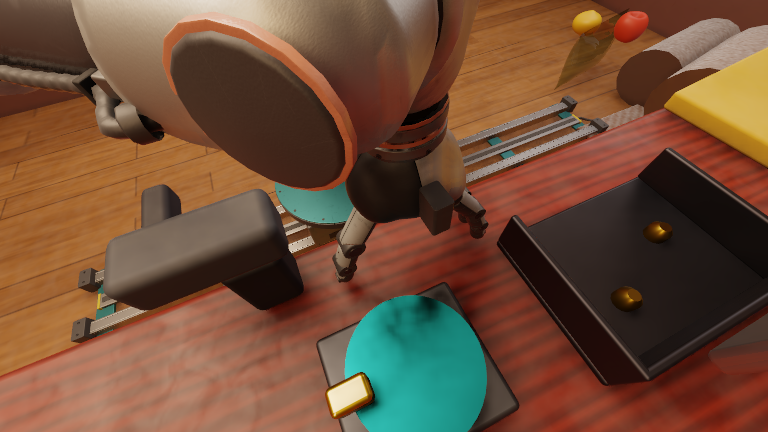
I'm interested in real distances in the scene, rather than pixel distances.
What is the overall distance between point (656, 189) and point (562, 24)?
7.656 feet

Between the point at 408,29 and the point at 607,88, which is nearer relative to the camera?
the point at 408,29

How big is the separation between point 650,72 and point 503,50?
79.9 centimetres

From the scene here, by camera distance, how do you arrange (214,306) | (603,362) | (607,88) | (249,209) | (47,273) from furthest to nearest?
1. (607,88)
2. (47,273)
3. (214,306)
4. (603,362)
5. (249,209)

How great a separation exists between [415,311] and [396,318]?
0.016 m

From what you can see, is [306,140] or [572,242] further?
[572,242]

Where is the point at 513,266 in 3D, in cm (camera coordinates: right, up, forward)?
(14.2, -5.5, 32.6)

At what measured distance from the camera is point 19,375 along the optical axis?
0.289 m

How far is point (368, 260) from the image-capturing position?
0.341 metres

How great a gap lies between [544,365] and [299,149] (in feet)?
1.006

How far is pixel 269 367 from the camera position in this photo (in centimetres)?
28.4

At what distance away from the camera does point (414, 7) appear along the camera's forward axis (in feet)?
0.250

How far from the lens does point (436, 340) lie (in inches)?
8.65

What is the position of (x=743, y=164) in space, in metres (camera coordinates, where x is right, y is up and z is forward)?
(0.479, 0.069, 0.396)

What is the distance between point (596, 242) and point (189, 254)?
0.392 m

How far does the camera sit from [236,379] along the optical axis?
11.01 inches

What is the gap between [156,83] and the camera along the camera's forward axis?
0.249 feet

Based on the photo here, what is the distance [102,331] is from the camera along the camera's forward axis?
3.332 feet

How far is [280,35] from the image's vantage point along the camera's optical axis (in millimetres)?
63

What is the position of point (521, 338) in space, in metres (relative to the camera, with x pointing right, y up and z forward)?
(0.134, -0.119, 0.290)

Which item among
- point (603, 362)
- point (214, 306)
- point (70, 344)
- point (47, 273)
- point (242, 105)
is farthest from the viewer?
point (47, 273)

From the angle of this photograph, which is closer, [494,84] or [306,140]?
[306,140]

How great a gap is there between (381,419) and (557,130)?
162.6cm
